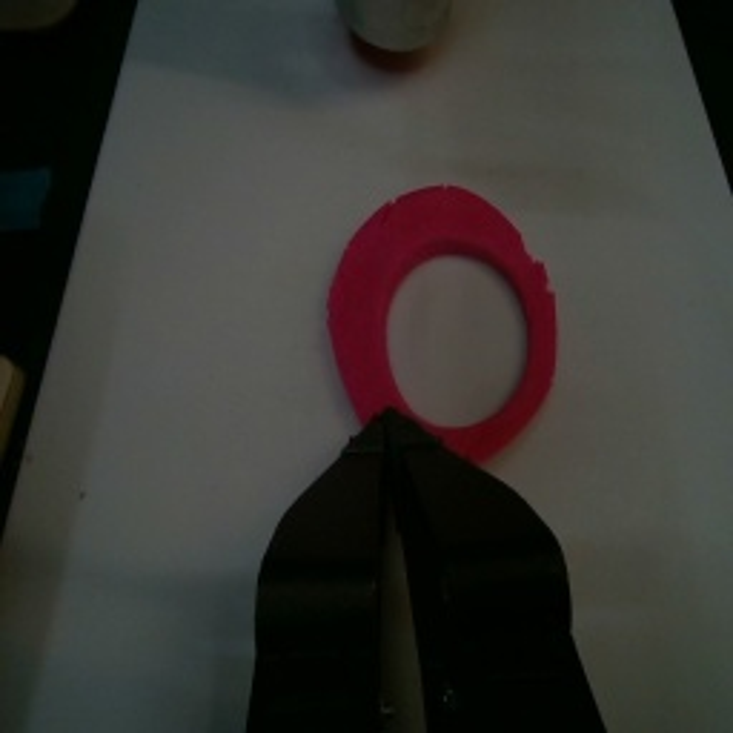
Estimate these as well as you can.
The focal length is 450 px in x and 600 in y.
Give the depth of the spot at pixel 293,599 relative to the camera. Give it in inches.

2.8 inches

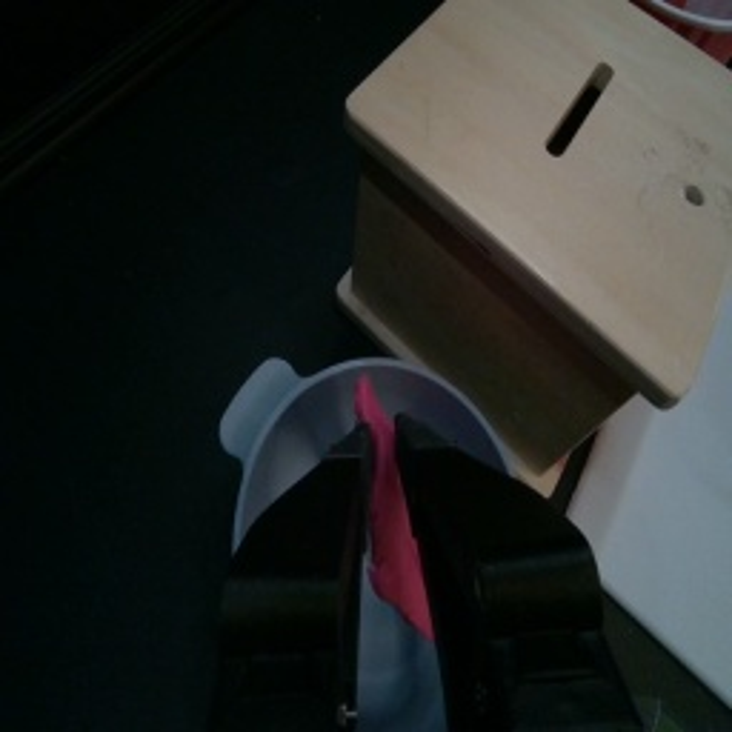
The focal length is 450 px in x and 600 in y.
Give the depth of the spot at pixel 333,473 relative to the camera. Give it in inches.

4.1 inches

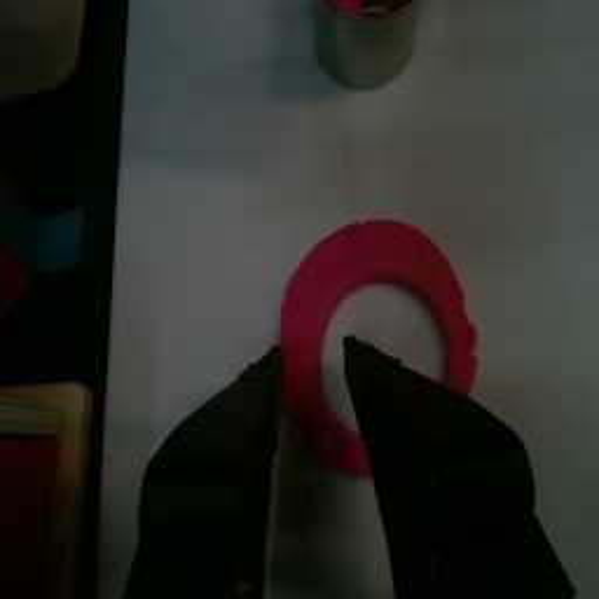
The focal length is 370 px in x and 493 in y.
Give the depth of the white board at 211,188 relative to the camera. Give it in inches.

7.3 inches

